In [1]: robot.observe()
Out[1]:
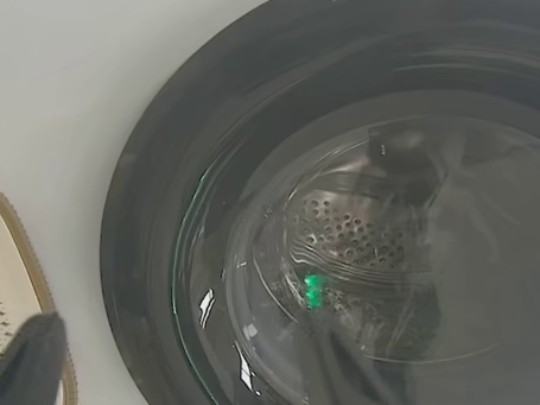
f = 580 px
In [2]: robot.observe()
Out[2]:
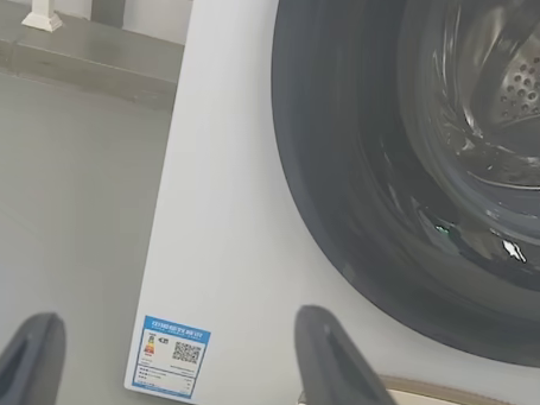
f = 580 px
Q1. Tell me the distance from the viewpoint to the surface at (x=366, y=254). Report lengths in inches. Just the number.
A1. 18.1

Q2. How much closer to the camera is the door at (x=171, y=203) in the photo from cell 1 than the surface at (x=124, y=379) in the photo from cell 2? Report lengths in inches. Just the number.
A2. 7.0

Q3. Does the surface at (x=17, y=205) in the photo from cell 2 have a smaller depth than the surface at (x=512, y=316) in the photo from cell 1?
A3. No

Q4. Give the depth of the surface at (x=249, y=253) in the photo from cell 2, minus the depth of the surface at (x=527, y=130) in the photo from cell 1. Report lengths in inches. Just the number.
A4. 4.1

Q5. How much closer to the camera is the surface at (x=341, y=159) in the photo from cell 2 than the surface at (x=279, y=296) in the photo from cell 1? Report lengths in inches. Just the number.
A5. 3.6

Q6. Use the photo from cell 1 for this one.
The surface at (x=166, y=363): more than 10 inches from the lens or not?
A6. Yes

